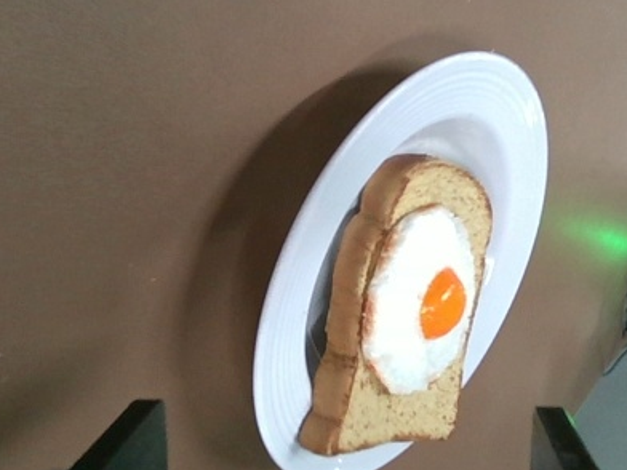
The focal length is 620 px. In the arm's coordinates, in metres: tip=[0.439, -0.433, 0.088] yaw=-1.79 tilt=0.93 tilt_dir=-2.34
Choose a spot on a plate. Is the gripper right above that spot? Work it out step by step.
Plate: at (496, 120)
Going straight down, the gripper lands at: (152, 294)
Offset right in the picture ~ 0.175 m
Offset up in the picture ~ 0.019 m
Picture right, in the arm's axes = (cos(yaw), sin(yaw)) = (cos(-1.79), sin(-1.79)) = (-0.217, -0.976)
Picture up, in the arm's axes = (-sin(yaw), cos(yaw)) = (0.976, -0.217)
Move = offset right * picture right + offset up * picture up = 0.175 * (-0.217, -0.976) + 0.019 * (0.976, -0.217) = (-0.019, -0.175) m
New position = tip + move = (0.439, -0.433) + (-0.019, -0.175) = (0.420, -0.608) m
Length of the move = sqrt((-0.019)**2 + (-0.175)**2) = 0.176 m
Lined up (within 0.02 m)? 0.176 >= 0.02, so no
